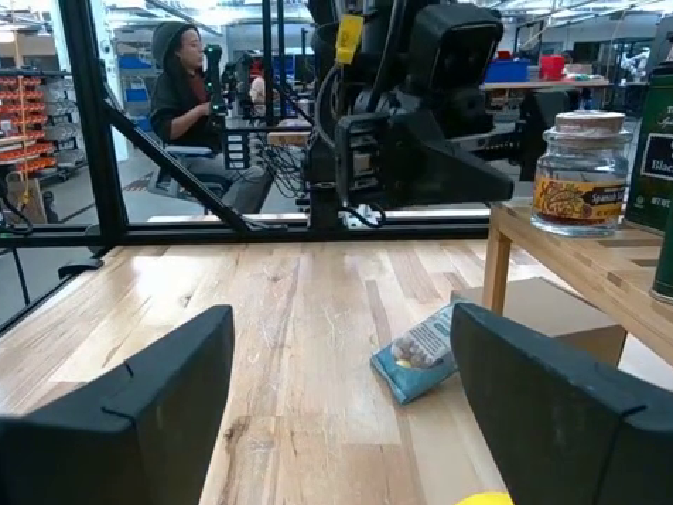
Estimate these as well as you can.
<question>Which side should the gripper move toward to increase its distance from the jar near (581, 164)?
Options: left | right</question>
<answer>left</answer>
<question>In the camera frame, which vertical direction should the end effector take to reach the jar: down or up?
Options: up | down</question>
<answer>up</answer>
